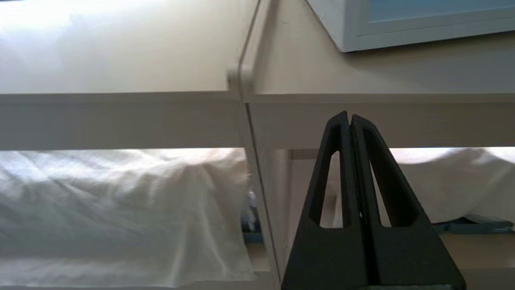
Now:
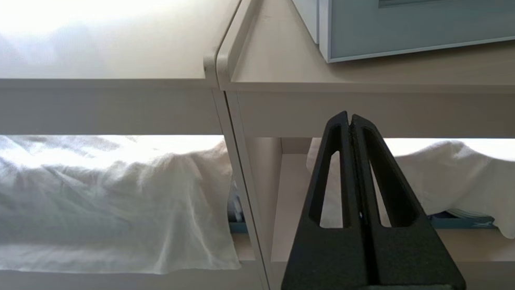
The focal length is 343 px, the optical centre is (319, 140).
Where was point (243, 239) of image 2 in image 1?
[258, 250]
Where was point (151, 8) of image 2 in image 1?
[163, 14]
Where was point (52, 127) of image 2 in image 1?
[64, 142]
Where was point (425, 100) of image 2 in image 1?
[457, 110]
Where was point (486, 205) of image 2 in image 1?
[506, 210]
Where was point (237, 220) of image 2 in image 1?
[251, 230]
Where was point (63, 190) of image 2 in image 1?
[71, 203]
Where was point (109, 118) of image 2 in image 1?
[125, 132]
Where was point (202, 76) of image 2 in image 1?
[225, 88]
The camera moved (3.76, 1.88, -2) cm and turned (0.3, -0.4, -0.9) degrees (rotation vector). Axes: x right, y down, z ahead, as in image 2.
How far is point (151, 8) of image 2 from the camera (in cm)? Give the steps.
Same point in image 1: (163, 14)
Lens distortion: small
With the camera's turn undone = (163, 14) rotated by (-0.3, 0.4, 0.9) degrees = (168, 14)
Disparity in x = 168 − 151 = 17 px
Pixels from centre = 168 − 319 = -151 px
Depth = (focal length × move right − pixels from centre × move ahead) ÷ disparity = (343 × 3.76 − (-151) × (-2)) ÷ 17 = (1289.68 − 302) ÷ 17 = 987.68 ÷ 17 = 58.1 cm
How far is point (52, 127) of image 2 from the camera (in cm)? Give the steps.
Same point in image 1: (64, 142)
Lens distortion: small
With the camera's turn undone = (64, 142) rotated by (-0.3, 0.4, 0.9) degrees = (68, 140)
Disparity in x = 68 − 52 = 16 px
Pixels from centre = 68 − 319 = -251 px
Depth = (focal length × move right − pixels from centre × move ahead) ÷ disparity = (343 × 3.76 − (-251) × (-2)) ÷ 16 = (1289.68 − 502) ÷ 16 = 787.68 ÷ 16 = 49.2 cm
